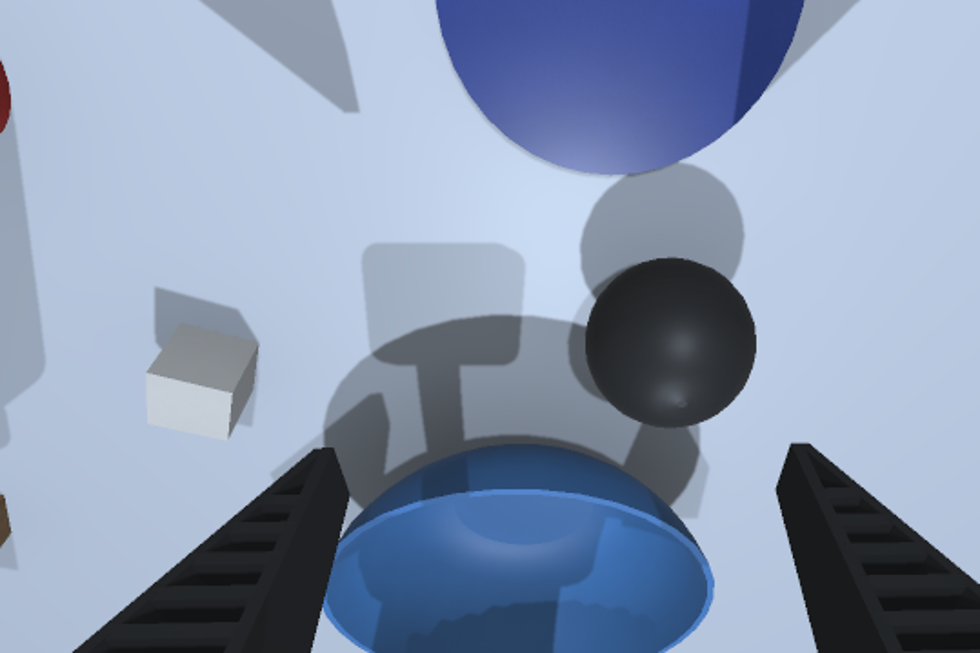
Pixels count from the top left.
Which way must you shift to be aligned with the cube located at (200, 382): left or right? I'm going with left.
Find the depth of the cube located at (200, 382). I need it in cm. Its depth is about 22.2 cm.
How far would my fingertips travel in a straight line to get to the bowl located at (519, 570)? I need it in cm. About 21.2 cm straight-line.
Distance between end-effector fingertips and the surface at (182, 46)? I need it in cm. About 15.5 cm.
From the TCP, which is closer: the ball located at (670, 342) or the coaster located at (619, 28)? The ball is nearer.
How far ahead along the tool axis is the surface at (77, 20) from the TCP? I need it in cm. Close to 9.1 cm.
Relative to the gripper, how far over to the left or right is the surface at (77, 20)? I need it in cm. My estimate is 12.8 cm left.
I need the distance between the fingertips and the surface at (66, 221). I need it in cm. The surface at (66, 221) is 18.7 cm away.
